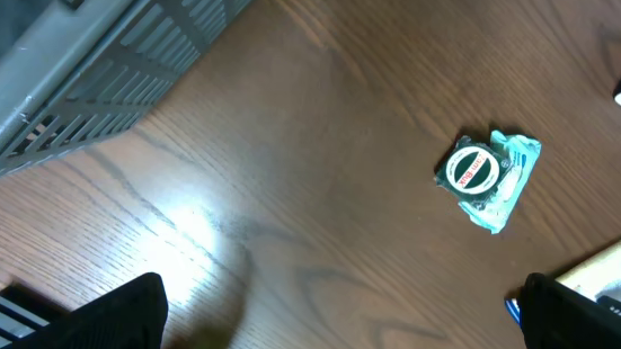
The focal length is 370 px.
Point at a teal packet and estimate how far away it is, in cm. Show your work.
Pixel: (484, 172)
Opposite edges: (465, 210), (503, 134)
Size in the image = sqrt((503 - 465)^2 + (210 - 134)^2) = 85 px
True size ≈ 10.3 cm
Depth = focal length * true size / size in the image = 370 * 10.3 / 85 = 44.8 cm
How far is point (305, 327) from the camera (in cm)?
42.7
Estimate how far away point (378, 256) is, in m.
0.436
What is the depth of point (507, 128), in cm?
45.3
